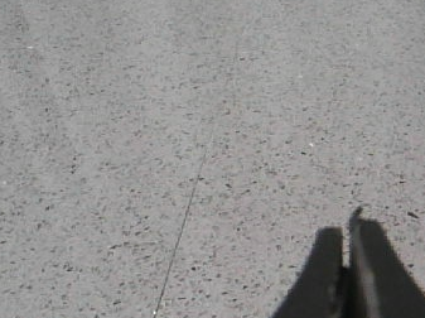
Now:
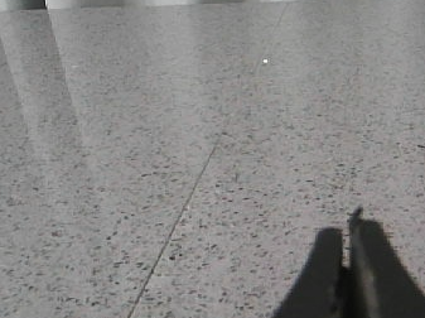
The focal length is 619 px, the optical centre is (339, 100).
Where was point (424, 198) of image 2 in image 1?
hidden
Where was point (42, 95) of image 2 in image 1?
out of view
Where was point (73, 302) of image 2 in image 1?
out of view
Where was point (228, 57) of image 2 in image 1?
[203, 41]
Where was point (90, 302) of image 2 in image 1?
out of view
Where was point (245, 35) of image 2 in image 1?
[220, 3]
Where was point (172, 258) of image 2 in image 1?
out of view
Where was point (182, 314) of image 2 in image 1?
out of view
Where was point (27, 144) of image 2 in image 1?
out of view
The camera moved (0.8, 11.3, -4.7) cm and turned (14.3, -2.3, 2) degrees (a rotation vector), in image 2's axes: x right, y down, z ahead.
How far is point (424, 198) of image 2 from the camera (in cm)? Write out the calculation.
Match in image 1: hidden, so can't triangulate
Depth: about 30.8 cm
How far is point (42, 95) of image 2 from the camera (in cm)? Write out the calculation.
Match in image 1: out of view, so can't triangulate
Depth: about 46.4 cm
